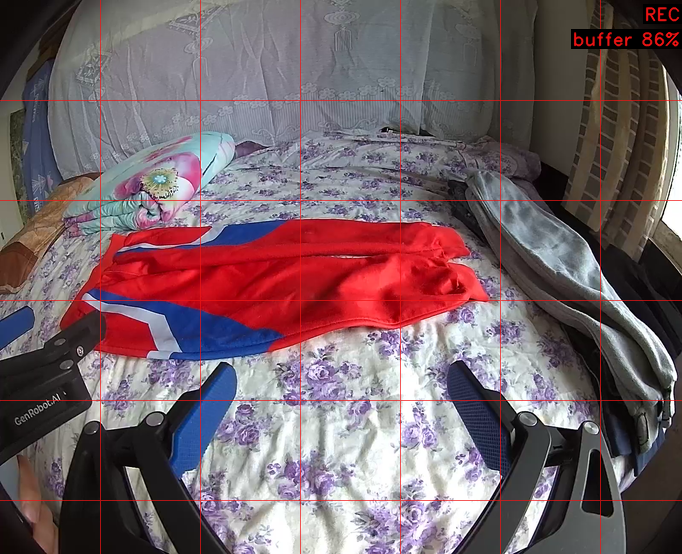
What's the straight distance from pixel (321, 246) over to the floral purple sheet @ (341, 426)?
255 mm

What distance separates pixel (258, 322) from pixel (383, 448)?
188 mm

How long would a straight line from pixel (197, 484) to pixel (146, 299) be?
258 mm

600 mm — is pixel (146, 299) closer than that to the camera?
Yes

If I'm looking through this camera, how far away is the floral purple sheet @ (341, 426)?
202 mm

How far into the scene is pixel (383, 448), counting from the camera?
187 mm

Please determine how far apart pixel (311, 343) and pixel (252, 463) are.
138 mm

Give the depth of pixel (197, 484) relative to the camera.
148 mm

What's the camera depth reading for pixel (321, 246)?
379 mm

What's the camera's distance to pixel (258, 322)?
287 mm

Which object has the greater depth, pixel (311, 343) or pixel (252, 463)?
Pixel (311, 343)

